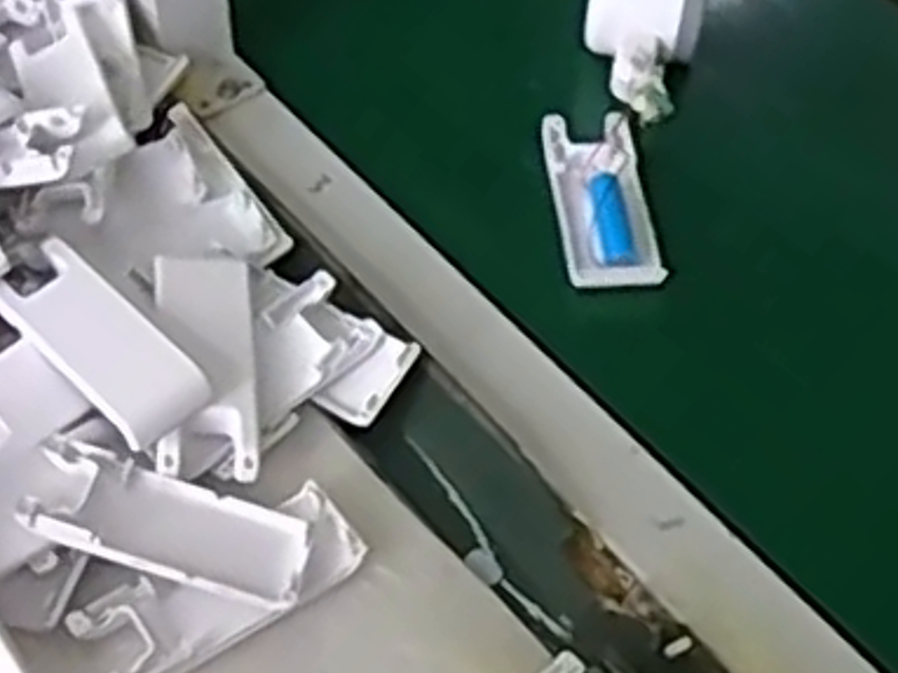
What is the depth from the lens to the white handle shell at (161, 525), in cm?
48.9
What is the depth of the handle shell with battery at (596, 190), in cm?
61.1
